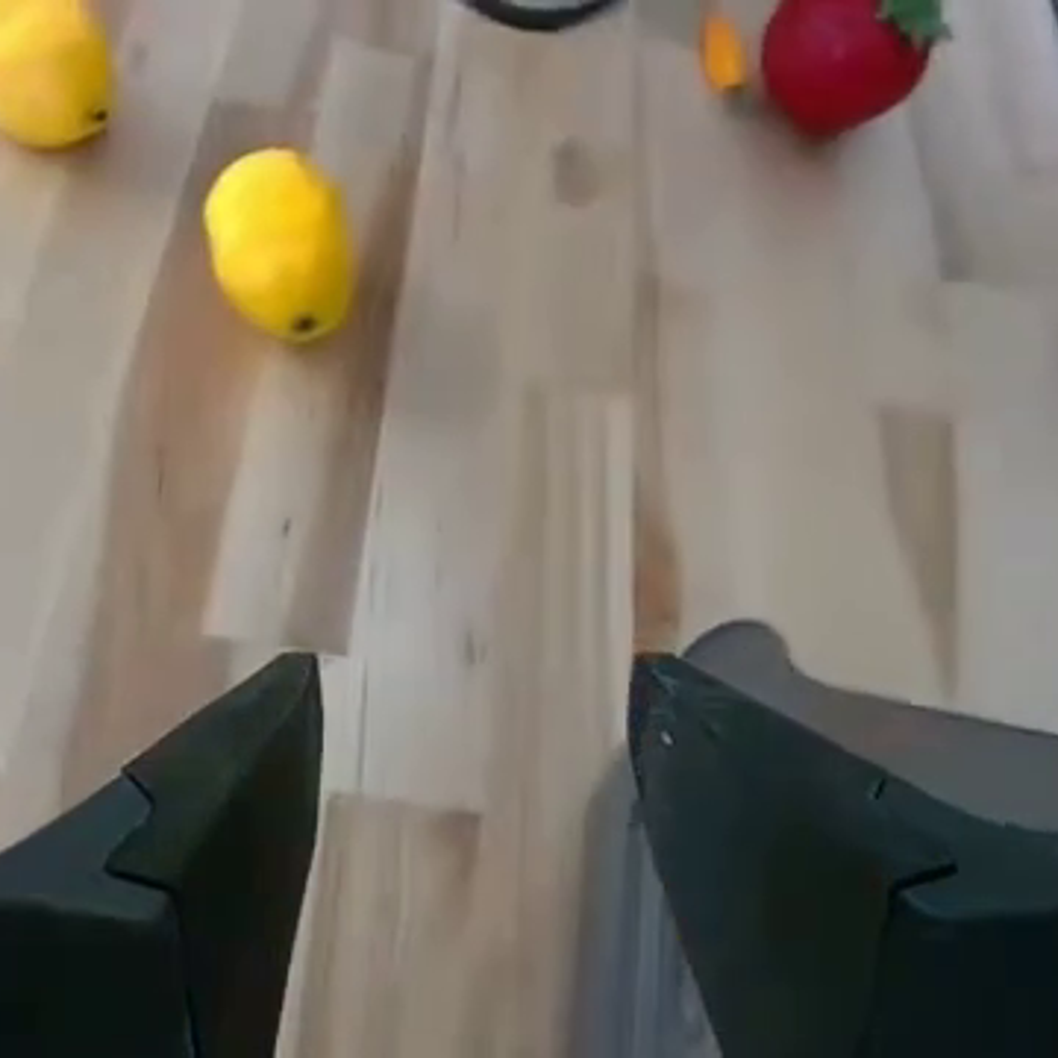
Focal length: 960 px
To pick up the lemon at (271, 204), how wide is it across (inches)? 1.7 in.
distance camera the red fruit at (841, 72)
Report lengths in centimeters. 38.1 cm.
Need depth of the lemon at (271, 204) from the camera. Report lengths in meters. 0.301 m.
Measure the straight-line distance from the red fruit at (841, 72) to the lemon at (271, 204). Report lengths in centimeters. 24.8 cm.
